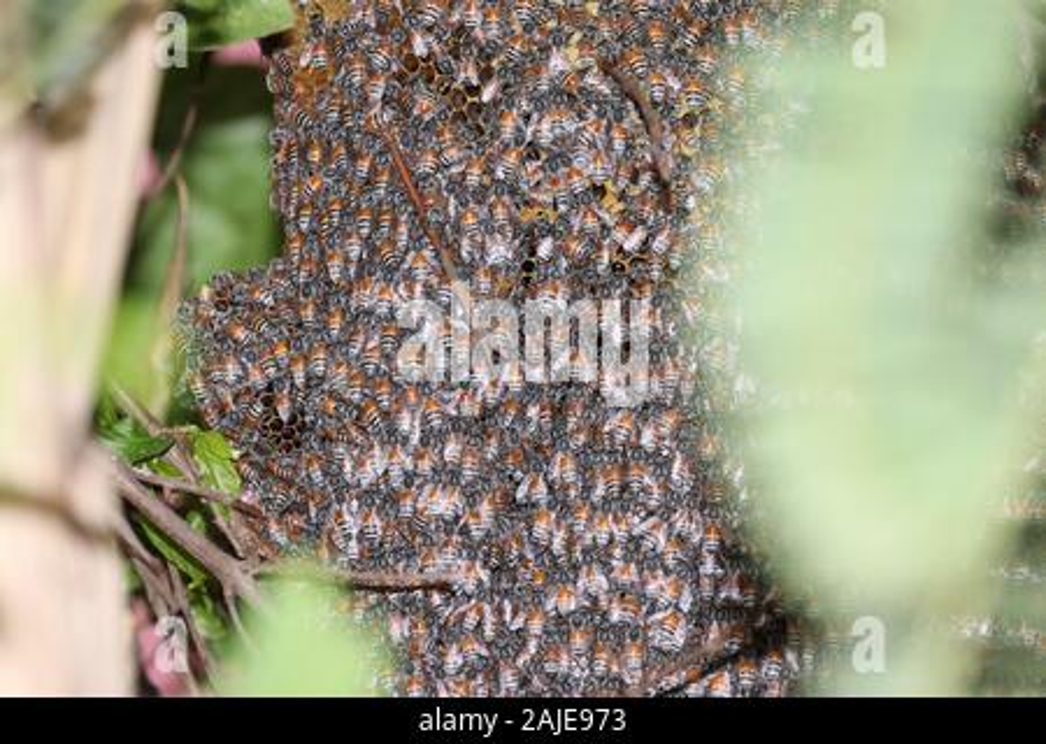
[INFO] the thin twig at [170, 289] z-depth (inches): 16.1
[INFO] point [926, 408] z distance from camera (inches): 6.9
[INFO] the thin twig at [170, 289] to the wooden stick at [417, 198] straight line (inches): 2.5
[INFO] depth at the wooden stick at [417, 198] (inches): 15.1
[INFO] point [129, 480] camera distance (inches): 15.0
[INFO] point [212, 605] z distance from camera (inches): 15.7
